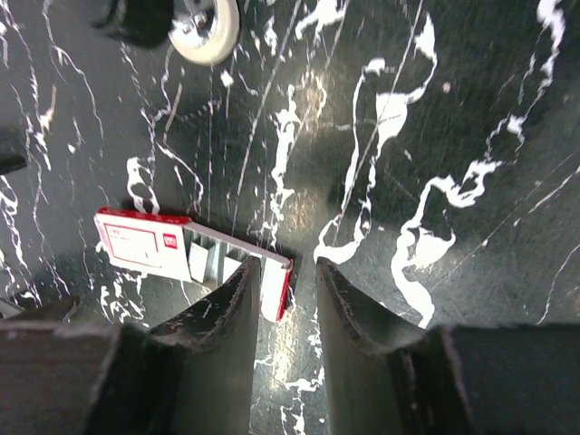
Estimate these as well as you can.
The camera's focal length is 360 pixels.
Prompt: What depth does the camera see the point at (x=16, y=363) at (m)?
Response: 0.032 m.

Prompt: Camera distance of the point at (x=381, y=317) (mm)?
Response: 83 mm.

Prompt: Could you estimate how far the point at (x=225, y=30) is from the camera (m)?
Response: 0.154 m.

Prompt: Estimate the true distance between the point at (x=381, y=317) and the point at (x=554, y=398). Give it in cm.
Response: 5.3 cm.

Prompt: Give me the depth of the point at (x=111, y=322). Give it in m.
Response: 0.301 m.

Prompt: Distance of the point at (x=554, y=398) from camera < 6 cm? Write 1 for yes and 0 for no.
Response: 1

